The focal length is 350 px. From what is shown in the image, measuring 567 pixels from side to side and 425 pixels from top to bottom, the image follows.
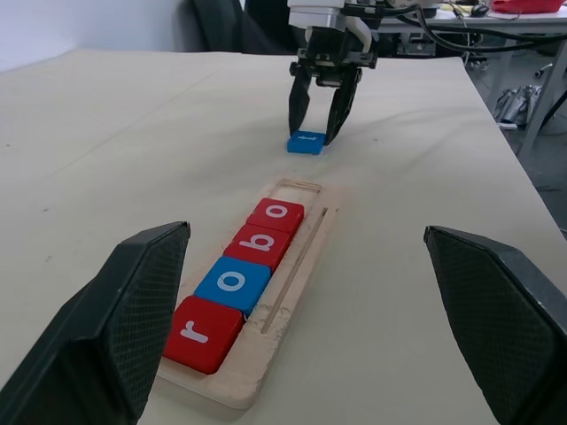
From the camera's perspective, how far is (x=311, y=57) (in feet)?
0.98

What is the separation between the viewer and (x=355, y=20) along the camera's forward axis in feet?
0.92

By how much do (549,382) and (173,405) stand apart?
13.5cm

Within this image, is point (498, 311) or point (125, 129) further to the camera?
point (125, 129)

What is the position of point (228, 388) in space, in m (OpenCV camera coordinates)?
(-0.023, 0.070, 0.141)

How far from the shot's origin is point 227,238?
236mm

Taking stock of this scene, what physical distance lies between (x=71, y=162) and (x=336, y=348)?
0.30m

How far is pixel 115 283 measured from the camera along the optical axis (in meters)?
0.06

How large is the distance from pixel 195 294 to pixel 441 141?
0.29 m

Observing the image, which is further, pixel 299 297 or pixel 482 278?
pixel 299 297

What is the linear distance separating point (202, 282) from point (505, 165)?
0.28 meters

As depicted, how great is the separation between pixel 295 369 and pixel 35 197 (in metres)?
0.26

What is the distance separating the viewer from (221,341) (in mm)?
149

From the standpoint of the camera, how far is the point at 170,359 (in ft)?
0.49

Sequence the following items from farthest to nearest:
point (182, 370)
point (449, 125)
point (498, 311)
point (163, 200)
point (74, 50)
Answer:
point (74, 50)
point (449, 125)
point (163, 200)
point (182, 370)
point (498, 311)

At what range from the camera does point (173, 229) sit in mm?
91

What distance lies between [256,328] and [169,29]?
1.08 metres

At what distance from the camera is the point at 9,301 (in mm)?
191

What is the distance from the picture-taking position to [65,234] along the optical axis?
23.9cm

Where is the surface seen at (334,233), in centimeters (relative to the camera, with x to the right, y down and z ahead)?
(3.4, 1.2, 23.9)

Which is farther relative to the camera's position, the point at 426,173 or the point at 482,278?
the point at 426,173

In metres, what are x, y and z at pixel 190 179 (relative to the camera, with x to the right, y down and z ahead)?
(-0.080, -0.031, 0.299)

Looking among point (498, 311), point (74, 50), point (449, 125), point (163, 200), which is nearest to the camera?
point (498, 311)
